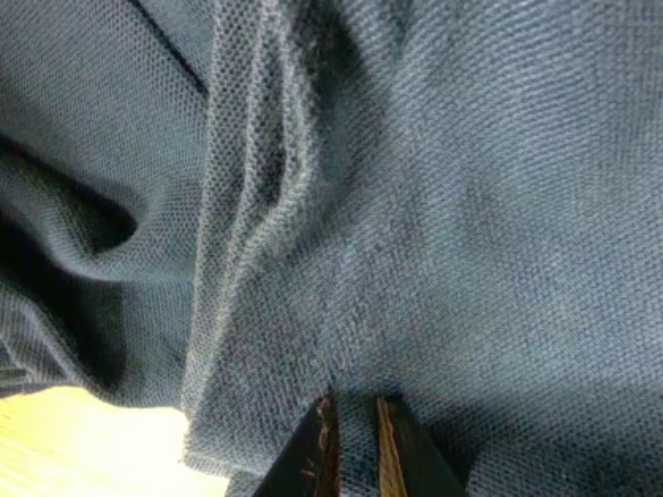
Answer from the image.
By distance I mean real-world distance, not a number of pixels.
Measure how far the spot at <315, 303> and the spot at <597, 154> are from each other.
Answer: 2.1 inches.
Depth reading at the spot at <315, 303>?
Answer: 3.8 inches.
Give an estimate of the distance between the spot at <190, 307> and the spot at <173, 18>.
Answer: 2.6 inches.
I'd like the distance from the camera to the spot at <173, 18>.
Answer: 3.8 inches.
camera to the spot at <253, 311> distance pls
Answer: 3.8 inches.
